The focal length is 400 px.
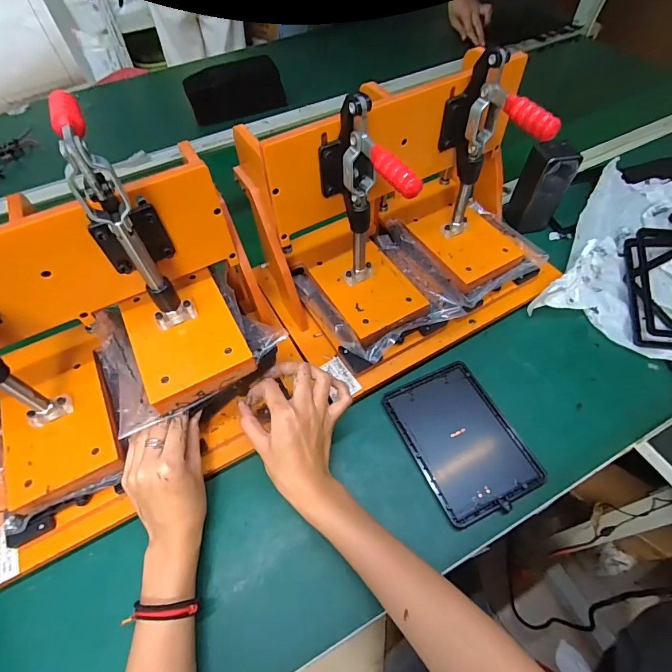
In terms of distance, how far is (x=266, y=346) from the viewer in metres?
0.434

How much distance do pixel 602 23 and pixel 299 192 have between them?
122.7 centimetres

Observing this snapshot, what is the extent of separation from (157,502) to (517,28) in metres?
1.462

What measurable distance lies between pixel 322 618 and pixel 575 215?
2.135 ft

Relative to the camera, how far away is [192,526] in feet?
1.247

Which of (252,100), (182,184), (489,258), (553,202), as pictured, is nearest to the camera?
(182,184)

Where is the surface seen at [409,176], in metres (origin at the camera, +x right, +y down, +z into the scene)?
(0.061, -0.132, 0.330)

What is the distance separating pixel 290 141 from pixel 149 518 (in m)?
0.378

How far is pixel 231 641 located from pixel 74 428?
263 mm

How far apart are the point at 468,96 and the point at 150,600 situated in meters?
0.582

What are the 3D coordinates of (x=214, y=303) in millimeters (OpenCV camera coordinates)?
(-130, -35, 429)

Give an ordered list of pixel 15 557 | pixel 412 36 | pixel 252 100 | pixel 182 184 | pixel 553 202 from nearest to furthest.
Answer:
pixel 182 184 → pixel 15 557 → pixel 553 202 → pixel 252 100 → pixel 412 36

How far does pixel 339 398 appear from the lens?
0.419 meters

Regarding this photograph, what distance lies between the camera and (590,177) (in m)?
0.656

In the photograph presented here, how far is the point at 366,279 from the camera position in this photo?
52.1 cm

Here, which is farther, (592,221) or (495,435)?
(592,221)

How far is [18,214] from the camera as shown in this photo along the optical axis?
0.357 m

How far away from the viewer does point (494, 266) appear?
0.526m

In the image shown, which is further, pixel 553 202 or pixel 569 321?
pixel 553 202

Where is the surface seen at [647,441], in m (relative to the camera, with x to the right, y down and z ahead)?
(0.344, 0.117, 0.440)

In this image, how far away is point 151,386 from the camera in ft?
1.227

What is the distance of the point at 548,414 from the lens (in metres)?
0.479

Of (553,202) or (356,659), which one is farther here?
(356,659)
